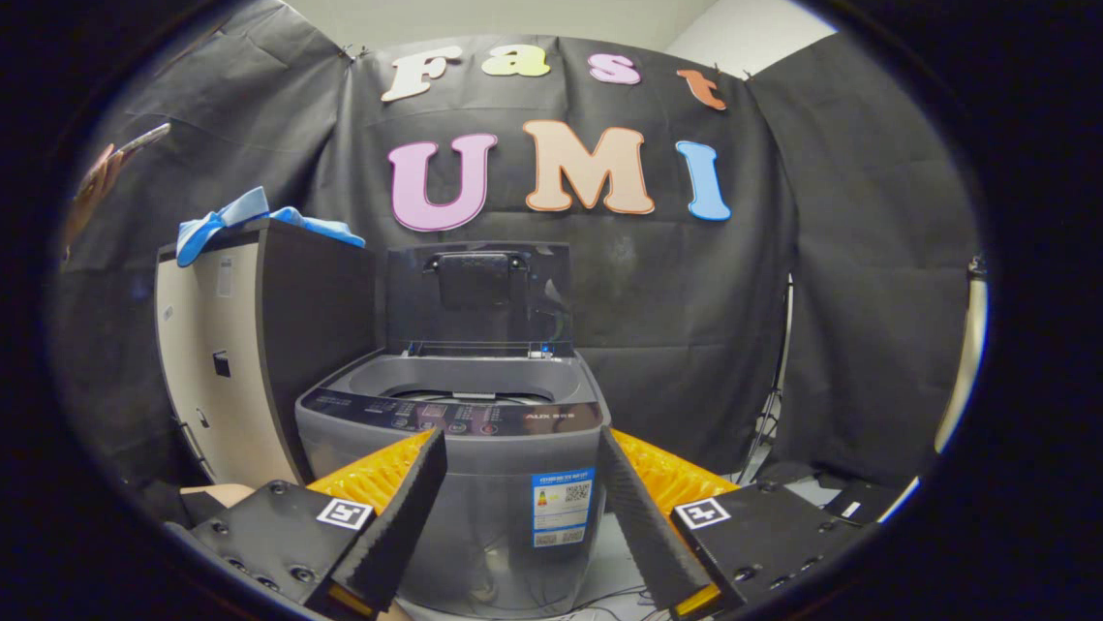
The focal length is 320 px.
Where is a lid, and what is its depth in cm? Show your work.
Location: (477, 294)
Endpoints: (386, 299), (568, 299)
Size in the image = 568 − 386 = 182 px
Real size ≈ 35.0 cm
Depth = focal length × real size ÷ size in the image = 320 × 35.0 ÷ 182 = 61.5 cm
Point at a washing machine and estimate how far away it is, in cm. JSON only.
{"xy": [477, 373], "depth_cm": 52.4}
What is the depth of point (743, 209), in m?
0.771
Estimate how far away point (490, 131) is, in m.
0.732
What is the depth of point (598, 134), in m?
0.738
